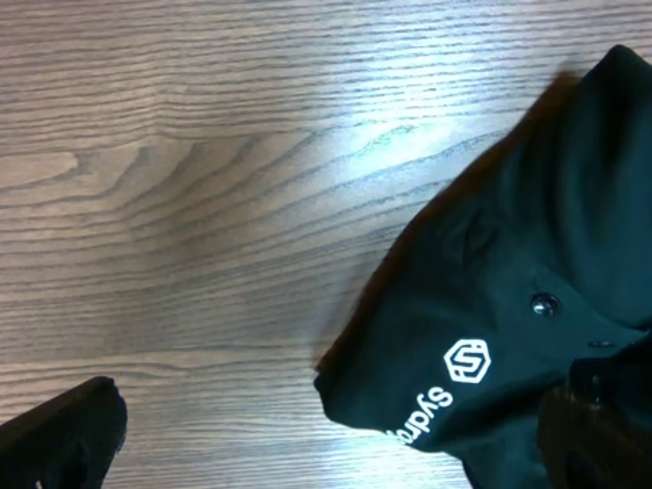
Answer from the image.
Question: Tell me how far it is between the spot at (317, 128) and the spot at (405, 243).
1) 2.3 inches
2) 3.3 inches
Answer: 2

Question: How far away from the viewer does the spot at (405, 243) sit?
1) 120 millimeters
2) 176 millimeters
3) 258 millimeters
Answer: 3

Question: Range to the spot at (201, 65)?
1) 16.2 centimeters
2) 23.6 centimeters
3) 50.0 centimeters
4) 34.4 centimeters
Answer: 2

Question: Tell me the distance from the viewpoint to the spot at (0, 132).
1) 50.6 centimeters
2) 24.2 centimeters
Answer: 2

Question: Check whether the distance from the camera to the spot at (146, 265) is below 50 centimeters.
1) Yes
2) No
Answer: 1

